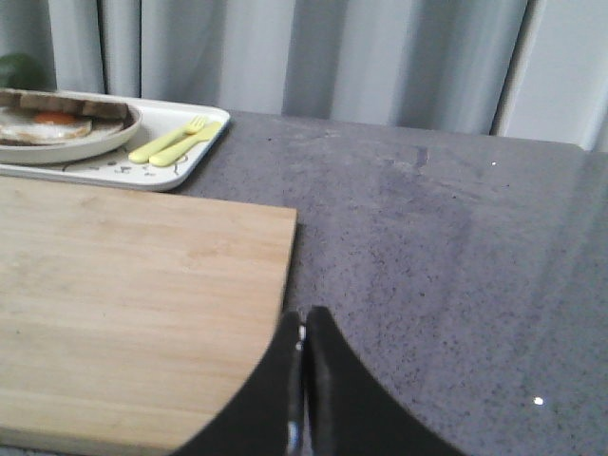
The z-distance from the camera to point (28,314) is 27 centimeters.
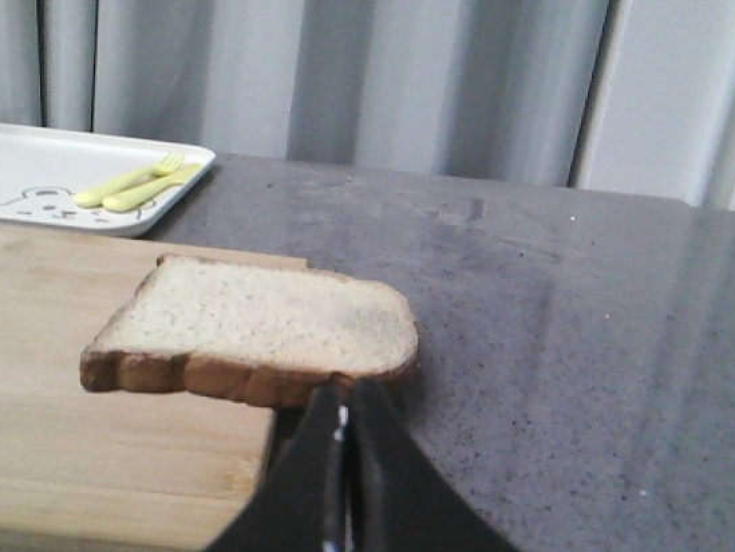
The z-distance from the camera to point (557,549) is 24 centimeters.
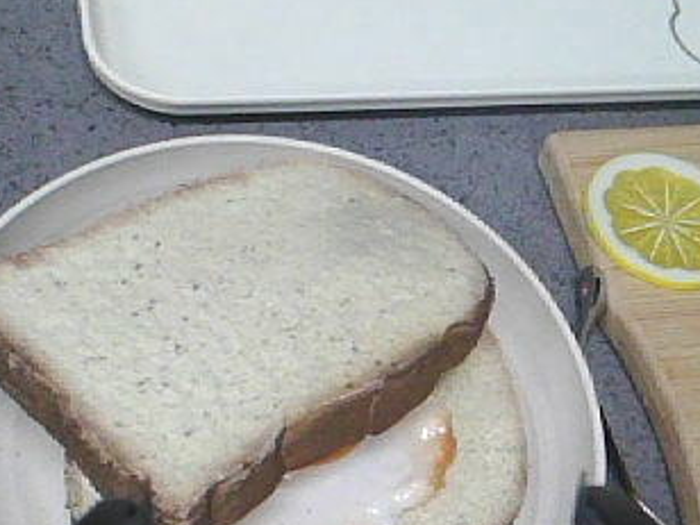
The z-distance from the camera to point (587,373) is 34 centimeters.
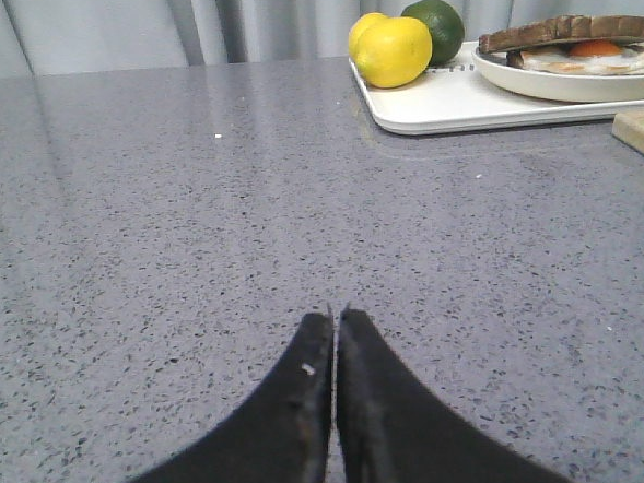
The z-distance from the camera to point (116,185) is 37 centimeters.
